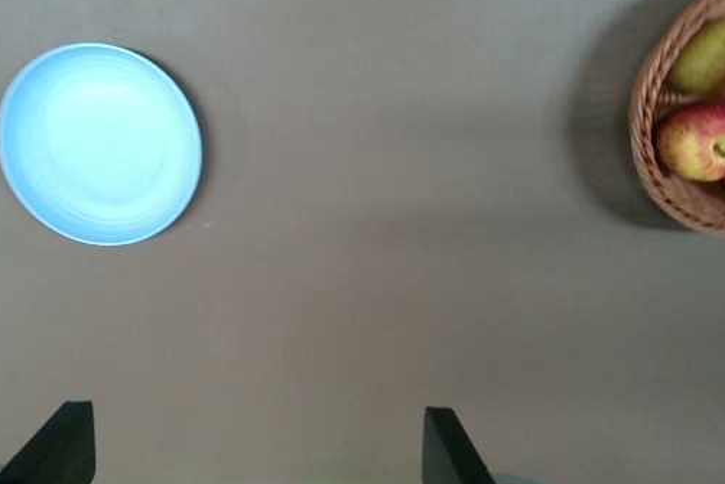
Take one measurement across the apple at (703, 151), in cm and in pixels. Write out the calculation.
Actual span ≈ 6.9 cm
Edge pixels: (703, 103), (703, 179)
Apparent span = 179 - 103 = 76 px
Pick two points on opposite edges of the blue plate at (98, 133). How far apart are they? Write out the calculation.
Actual span ≈ 19.8 cm
Edge pixels: (98, 44), (98, 243)
Apparent span = 243 - 44 = 199 px
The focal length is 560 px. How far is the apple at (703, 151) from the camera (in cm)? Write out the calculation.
Depth = focal length · actual span / apparent span = 560 · 6.9 / 76 = 50.8 cm
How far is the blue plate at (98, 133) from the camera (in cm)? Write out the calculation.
Depth = focal length · actual span / apparent span = 560 · 19.8 / 199 = 55.7 cm
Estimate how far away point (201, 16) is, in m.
0.54
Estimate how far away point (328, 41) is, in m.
0.54
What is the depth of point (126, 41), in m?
0.54
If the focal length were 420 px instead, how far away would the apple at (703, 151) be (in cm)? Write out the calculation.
Depth = focal length · actual span / apparent span = 420 · 6.9 / 76 = 38.1 cm
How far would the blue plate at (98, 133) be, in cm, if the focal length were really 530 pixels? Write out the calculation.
Depth = focal length · actual span / apparent span = 530 · 19.8 / 199 = 52.7 cm
